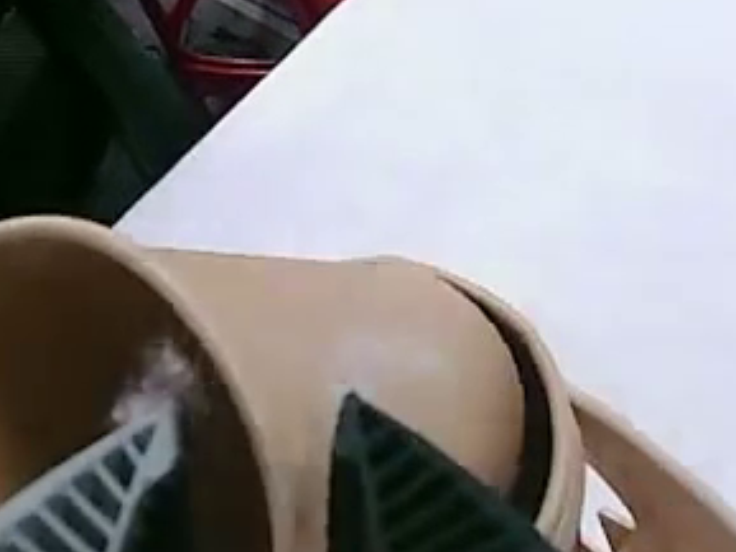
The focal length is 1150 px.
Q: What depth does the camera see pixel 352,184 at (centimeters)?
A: approx. 46.2 centimeters
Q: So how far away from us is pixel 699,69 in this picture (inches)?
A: approx. 17.1 inches
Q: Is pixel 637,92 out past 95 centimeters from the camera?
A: nope
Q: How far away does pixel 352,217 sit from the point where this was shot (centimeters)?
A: approx. 45.3 centimeters
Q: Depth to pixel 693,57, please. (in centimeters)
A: approx. 43.8 centimeters
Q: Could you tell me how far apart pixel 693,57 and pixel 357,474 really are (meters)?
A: approx. 0.355 meters
